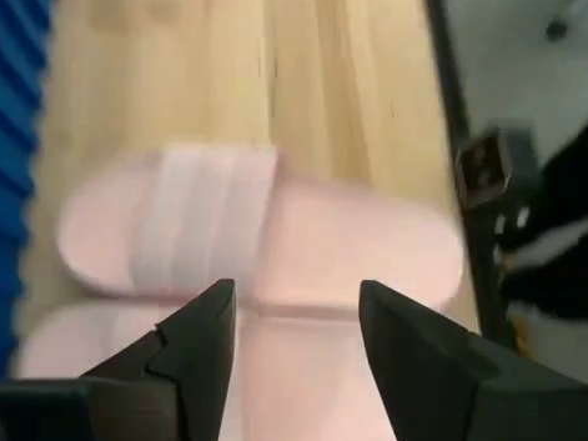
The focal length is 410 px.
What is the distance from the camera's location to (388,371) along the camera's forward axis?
0.088 metres

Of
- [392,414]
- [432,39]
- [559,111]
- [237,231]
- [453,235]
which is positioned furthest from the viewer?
[559,111]

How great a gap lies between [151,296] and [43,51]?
19.8 centimetres

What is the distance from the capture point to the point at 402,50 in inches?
13.58

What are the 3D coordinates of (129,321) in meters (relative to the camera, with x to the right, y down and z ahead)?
(-0.091, 0.056, 0.214)

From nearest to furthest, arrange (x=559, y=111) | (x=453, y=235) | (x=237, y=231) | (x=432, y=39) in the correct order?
(x=237, y=231), (x=453, y=235), (x=432, y=39), (x=559, y=111)

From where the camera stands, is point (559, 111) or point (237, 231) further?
point (559, 111)

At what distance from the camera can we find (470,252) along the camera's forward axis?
30.1 centimetres

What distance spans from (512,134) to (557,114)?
1.497 m

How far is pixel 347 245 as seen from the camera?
10.54 inches

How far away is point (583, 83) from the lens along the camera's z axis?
5.133ft

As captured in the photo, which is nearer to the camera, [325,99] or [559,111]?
[325,99]

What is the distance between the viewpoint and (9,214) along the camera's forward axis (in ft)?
0.744

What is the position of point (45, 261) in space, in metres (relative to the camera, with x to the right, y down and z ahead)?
(-0.162, 0.027, 0.250)

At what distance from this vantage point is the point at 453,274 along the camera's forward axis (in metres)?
0.273

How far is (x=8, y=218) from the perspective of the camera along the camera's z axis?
0.224 m

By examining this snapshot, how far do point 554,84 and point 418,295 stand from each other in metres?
1.631

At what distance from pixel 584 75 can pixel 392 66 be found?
5.359 feet

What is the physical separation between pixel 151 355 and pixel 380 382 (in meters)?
0.055

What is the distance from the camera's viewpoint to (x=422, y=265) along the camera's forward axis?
0.271 meters

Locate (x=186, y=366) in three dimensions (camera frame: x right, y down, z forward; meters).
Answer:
(-0.017, 0.022, 0.061)

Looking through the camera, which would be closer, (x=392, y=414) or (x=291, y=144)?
(x=392, y=414)

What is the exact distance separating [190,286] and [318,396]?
10.2cm
